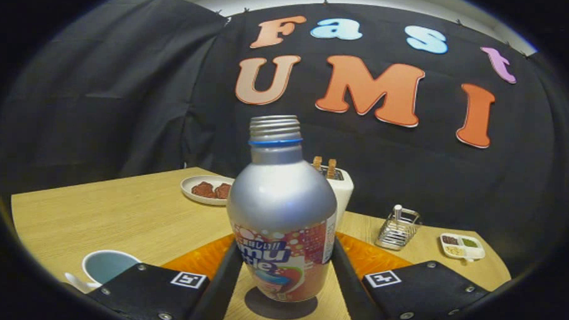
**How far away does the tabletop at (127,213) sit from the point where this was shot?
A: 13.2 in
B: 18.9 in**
A

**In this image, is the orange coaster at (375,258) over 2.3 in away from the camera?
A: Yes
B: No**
A

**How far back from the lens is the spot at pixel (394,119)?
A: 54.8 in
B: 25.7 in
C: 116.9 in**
B

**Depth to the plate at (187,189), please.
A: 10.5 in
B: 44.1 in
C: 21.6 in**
C

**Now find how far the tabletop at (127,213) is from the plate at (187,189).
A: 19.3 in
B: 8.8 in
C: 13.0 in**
B

